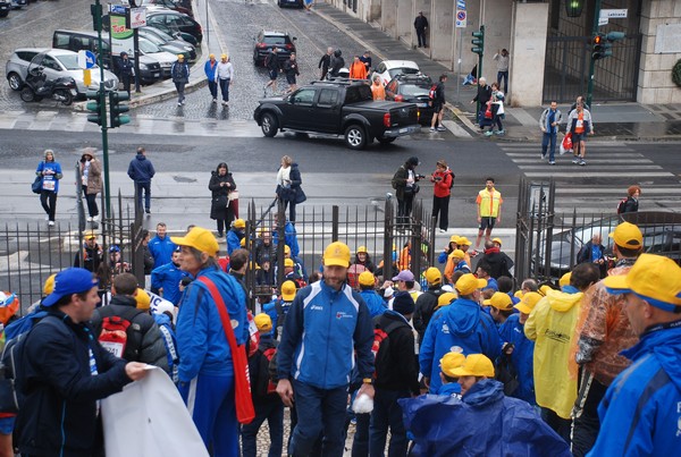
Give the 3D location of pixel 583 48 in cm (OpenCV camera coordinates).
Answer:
(804, -596, 3447)

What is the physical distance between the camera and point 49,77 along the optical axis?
3209cm

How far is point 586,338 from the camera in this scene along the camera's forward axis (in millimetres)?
6391

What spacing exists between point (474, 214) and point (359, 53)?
24.8m

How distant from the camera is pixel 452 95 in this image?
35.6 metres

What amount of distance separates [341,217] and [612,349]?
1453cm

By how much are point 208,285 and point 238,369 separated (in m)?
0.59

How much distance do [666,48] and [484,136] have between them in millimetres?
8070

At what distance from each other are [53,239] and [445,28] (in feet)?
89.2

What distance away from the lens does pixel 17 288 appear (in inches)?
628

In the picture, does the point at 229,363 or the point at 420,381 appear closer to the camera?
the point at 229,363

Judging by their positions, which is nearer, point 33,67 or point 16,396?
point 16,396

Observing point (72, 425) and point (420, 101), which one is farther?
point (420, 101)

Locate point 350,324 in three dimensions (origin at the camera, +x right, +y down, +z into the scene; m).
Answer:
(0.06, 0.64, 6.92)

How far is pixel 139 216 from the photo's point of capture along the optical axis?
12828mm

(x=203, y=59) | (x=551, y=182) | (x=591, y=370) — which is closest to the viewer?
(x=591, y=370)

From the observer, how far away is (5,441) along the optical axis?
6859 mm

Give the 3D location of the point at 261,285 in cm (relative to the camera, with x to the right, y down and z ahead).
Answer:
(-105, 76, 1390)

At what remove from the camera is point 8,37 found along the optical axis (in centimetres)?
4494

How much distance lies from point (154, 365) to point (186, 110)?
1046 inches

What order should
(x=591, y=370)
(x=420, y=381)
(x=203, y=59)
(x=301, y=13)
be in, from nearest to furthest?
(x=591, y=370), (x=420, y=381), (x=203, y=59), (x=301, y=13)

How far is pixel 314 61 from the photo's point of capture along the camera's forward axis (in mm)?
42969

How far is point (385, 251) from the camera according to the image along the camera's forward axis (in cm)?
1395
